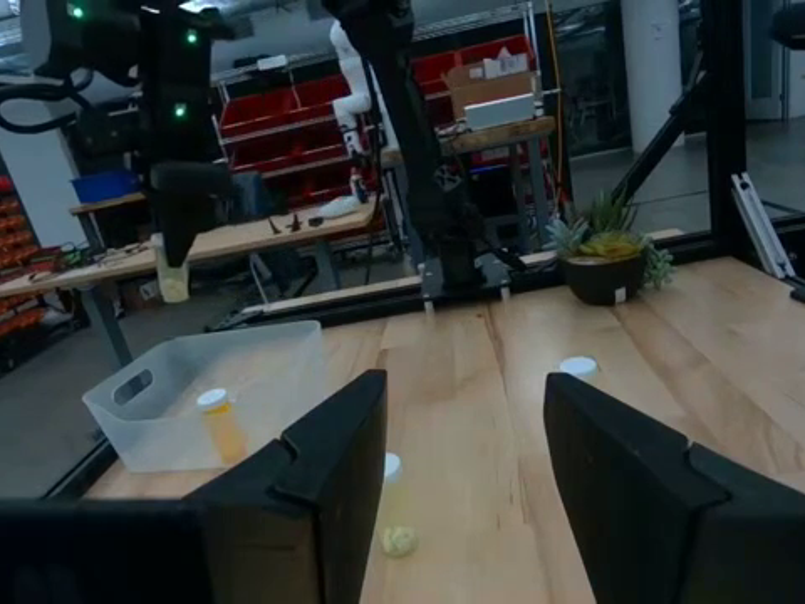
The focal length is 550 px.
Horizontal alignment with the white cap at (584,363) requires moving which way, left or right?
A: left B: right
B
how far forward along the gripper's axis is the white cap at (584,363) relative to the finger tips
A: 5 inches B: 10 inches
B
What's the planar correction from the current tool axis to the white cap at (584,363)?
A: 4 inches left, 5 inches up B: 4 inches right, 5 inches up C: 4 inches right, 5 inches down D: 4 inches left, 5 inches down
C
